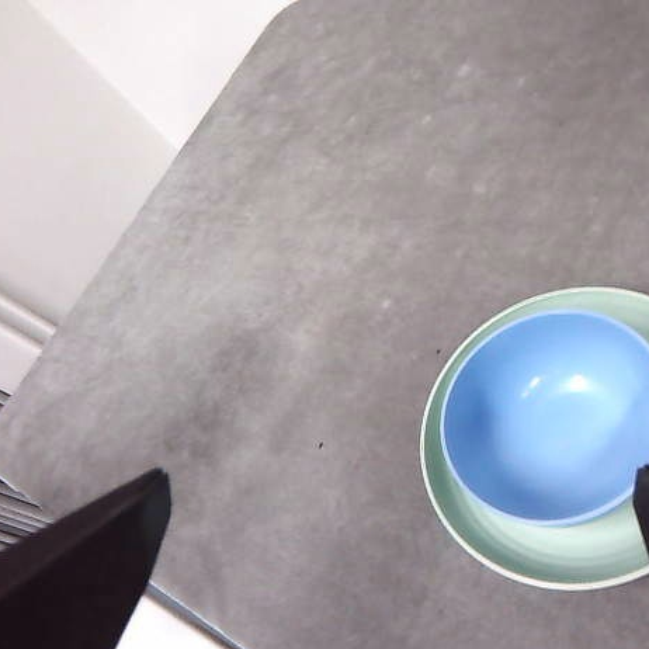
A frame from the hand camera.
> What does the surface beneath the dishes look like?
A mottled grey tabletop
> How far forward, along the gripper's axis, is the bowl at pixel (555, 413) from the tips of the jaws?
27 centimeters
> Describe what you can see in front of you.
A blue bowl sits inside a larger pale green dish on the right side of a grey, mottled tabletop. The rest of the tabletop is mostly bare, with white surfaces beyond its edge at the upper left. Dark gripper fingertips show at the lower left and the right edge of the view.
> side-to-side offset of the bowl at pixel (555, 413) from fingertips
right: 10 centimeters
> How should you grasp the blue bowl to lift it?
Pinch its rim gently
